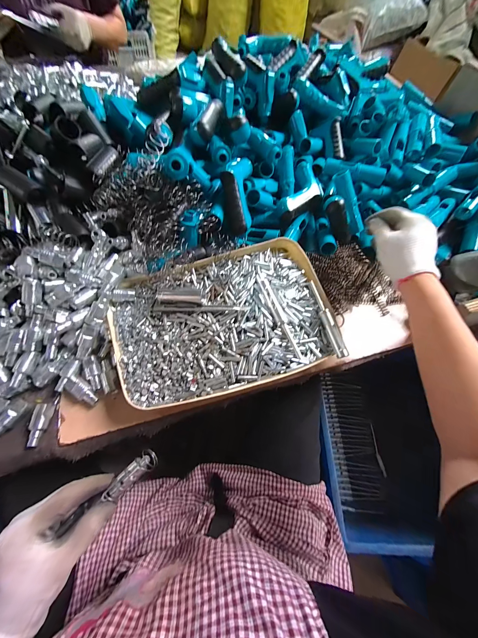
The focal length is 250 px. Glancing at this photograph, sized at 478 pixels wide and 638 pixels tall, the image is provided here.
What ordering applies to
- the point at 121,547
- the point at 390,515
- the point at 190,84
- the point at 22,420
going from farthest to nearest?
the point at 390,515, the point at 190,84, the point at 121,547, the point at 22,420

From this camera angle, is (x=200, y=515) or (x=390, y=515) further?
(x=390, y=515)

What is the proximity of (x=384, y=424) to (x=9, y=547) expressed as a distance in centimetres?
72.9

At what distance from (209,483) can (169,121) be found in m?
0.703

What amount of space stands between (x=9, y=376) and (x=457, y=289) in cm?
77.9

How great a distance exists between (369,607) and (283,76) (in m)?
0.838

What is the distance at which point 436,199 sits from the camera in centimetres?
54.1

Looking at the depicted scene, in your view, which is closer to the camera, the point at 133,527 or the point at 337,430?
the point at 133,527

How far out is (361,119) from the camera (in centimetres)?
56.5

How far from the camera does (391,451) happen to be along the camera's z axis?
62.2 cm

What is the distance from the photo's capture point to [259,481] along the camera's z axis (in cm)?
46.1

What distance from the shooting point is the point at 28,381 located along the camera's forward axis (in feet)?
1.149

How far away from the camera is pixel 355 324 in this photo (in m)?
0.634

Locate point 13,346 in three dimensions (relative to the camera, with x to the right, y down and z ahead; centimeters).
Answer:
(-32.1, 4.0, 35.0)

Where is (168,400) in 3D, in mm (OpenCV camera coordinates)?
(-92, 106, 320)

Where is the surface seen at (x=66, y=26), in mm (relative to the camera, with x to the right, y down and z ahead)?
(-548, -931, 780)

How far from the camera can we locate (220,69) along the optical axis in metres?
0.513

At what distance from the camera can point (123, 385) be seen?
0.317m

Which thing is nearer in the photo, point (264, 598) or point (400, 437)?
point (264, 598)

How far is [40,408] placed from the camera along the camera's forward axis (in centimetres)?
33.0

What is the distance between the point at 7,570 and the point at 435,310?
50.9cm

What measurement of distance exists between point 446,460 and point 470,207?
0.495 m

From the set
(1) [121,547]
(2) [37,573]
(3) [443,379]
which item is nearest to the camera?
(2) [37,573]
